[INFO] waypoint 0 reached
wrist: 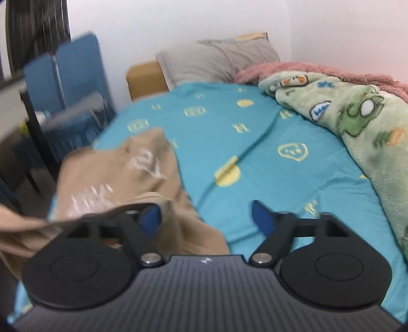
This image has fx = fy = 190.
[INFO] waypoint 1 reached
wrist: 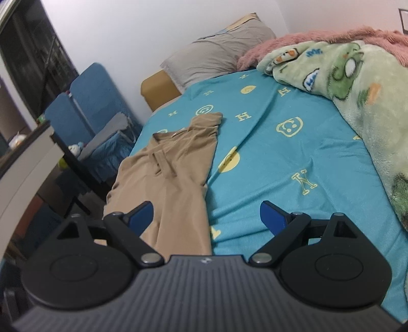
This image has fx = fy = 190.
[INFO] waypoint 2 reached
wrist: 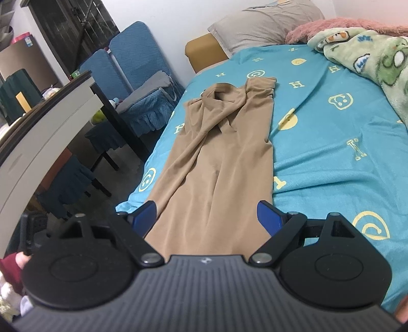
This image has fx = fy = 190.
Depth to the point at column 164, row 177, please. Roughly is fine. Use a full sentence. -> Along the camera's viewing axis, the point at column 164, row 177 is 44 centimeters out.
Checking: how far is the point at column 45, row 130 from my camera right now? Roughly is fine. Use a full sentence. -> In camera coordinates, the point at column 45, row 130 has a depth of 51 centimeters.
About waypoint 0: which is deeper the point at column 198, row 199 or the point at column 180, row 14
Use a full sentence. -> Of the point at column 198, row 199 and the point at column 180, row 14, the one sitting further away is the point at column 180, row 14.
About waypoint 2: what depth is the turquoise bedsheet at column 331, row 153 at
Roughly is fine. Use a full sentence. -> In camera coordinates, the turquoise bedsheet at column 331, row 153 has a depth of 30 centimeters.
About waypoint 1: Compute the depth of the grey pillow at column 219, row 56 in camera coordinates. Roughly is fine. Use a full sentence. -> Looking through the camera, the grey pillow at column 219, row 56 is about 96 centimeters away.
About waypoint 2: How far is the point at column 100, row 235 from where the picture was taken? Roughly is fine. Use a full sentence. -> The point at column 100, row 235 sits 8 centimeters from the camera.
